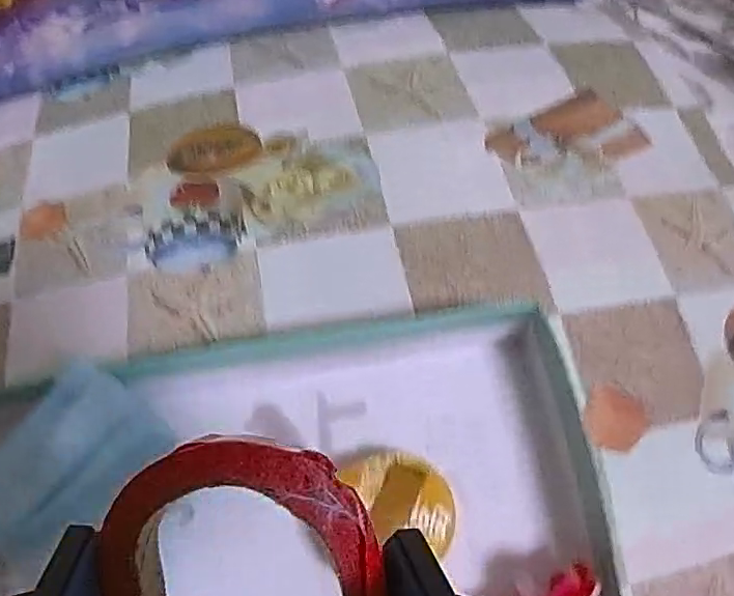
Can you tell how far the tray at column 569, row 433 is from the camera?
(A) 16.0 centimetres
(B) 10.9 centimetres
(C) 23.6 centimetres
C
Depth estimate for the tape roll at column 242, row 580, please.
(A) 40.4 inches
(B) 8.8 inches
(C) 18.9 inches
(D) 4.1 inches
B
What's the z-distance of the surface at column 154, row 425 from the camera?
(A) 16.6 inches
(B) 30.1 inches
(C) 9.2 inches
C
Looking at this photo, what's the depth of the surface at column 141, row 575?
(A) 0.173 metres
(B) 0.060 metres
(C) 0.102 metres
C
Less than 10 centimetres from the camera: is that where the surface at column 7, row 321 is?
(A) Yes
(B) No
B
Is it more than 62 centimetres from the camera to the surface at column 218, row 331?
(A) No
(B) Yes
A
